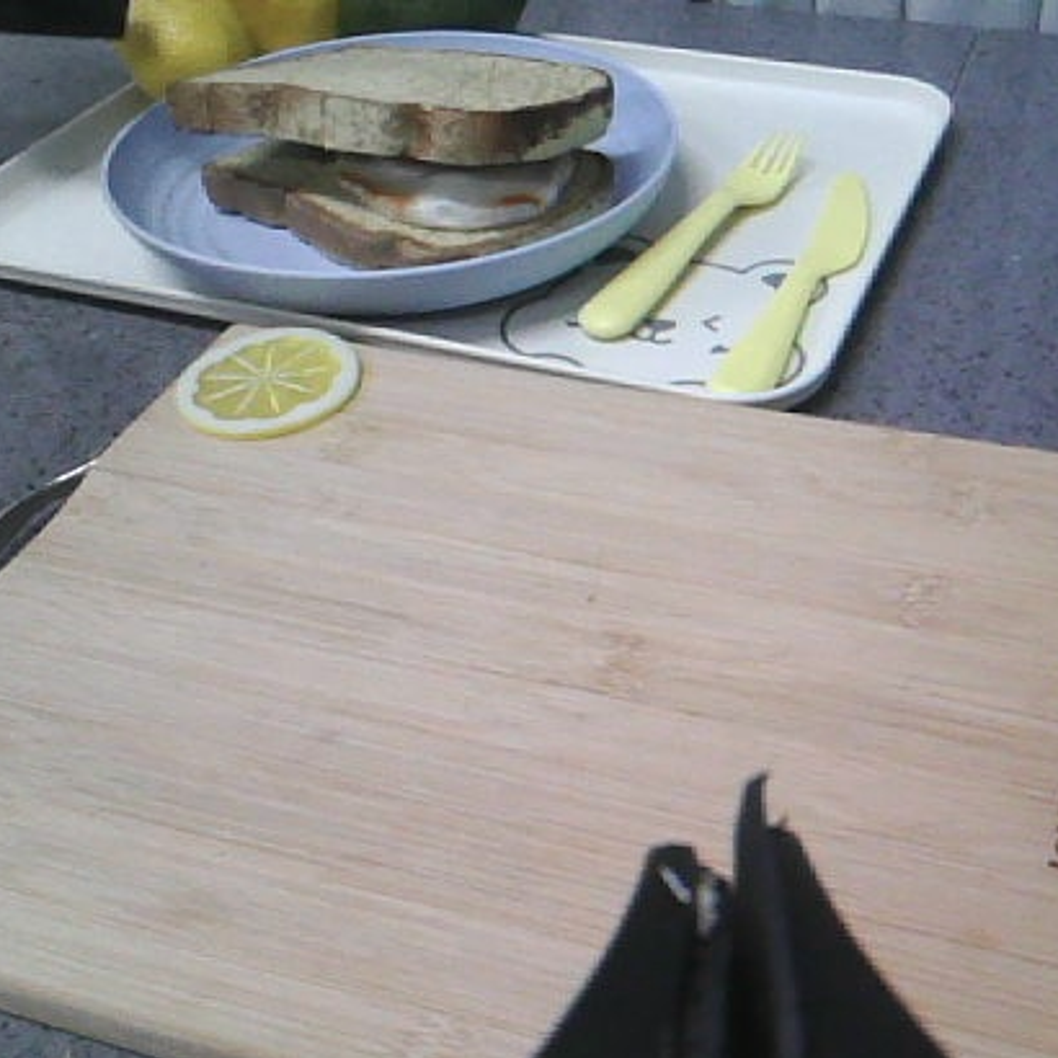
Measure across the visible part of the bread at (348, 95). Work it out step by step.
Actual size: about 15.4 cm
Edges: (191, 78), (607, 124)
Size in the image = sqrt((607 - 191)^2 + (124 - 78)^2) = 419 px
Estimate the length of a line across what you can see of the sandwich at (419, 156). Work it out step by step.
Actual size: about 15.7 cm
Edges: (220, 156), (605, 156)
Size in the image = 605 - 220 = 385 px
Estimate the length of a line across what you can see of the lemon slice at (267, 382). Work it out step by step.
Actual size: about 5.8 cm
Edges: (179, 400), (359, 364)
Size in the image = sqrt((359 - 179)^2 + (400 - 364)^2) = 184 px
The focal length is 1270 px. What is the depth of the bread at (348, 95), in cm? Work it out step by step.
Distance = focal length * actual size / size in the image = 1270 * 15.4 / 419 = 46.7 cm
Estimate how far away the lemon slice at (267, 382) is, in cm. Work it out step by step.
Distance = focal length * actual size / size in the image = 1270 * 5.8 / 184 = 40.0 cm
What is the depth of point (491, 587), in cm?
35.5
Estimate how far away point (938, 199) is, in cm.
54.5
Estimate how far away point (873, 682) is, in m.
0.327
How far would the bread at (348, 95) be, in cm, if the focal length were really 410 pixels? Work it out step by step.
Distance = focal length * actual size / size in the image = 410 * 15.4 / 419 = 15.1 cm
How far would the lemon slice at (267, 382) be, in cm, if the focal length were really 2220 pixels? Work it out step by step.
Distance = focal length * actual size / size in the image = 2220 * 5.8 / 184 = 70.0 cm
